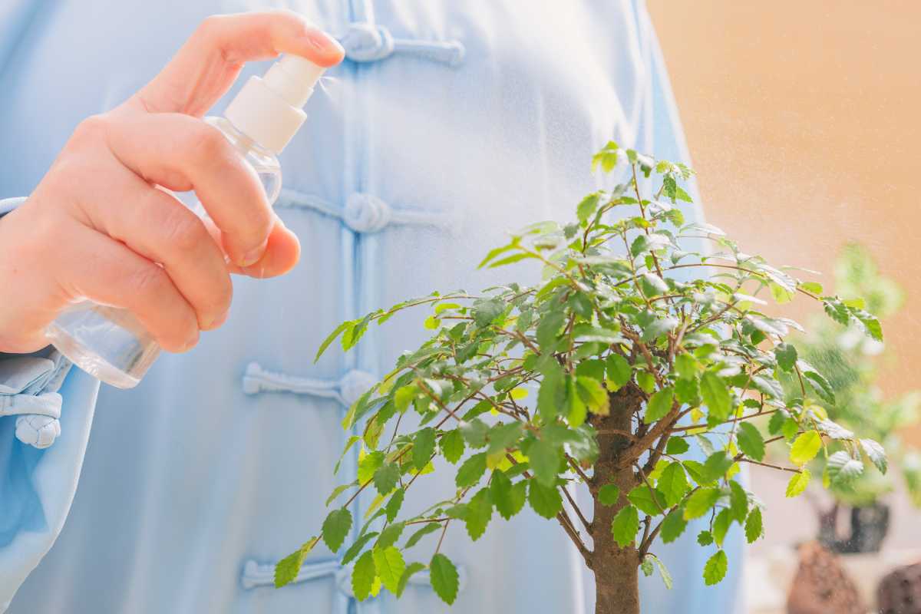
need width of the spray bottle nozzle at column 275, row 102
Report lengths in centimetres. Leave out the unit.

2.6

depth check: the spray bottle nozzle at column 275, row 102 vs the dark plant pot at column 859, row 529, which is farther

dark plant pot

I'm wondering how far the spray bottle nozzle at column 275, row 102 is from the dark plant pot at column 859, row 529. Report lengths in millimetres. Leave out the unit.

518

